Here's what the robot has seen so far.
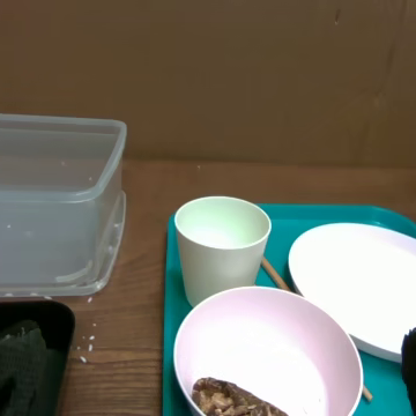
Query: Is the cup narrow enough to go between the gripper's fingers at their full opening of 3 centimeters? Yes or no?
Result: No.
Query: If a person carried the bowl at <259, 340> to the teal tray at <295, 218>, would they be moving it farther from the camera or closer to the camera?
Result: farther
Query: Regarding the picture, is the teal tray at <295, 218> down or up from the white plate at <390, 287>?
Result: up
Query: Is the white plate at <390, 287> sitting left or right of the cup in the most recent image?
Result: right
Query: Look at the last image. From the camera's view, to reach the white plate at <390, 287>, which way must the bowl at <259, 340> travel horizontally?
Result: right
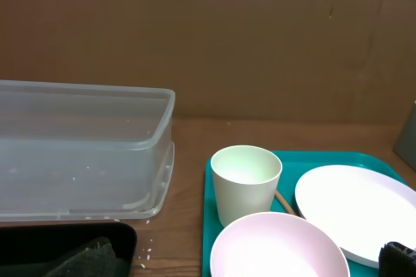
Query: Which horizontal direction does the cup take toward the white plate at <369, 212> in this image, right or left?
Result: right
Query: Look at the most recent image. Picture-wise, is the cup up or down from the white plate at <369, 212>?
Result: up
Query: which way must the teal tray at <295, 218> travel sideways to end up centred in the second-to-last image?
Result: left
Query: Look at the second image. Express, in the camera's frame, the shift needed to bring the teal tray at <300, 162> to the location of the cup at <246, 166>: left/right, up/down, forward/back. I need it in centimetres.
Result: 9.1 to the left / 0.1 down / 14.1 back
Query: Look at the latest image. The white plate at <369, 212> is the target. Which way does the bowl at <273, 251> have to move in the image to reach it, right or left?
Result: right
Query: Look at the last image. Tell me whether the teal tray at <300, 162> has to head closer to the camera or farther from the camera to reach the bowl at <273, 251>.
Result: closer
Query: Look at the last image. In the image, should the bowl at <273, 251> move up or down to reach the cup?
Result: up
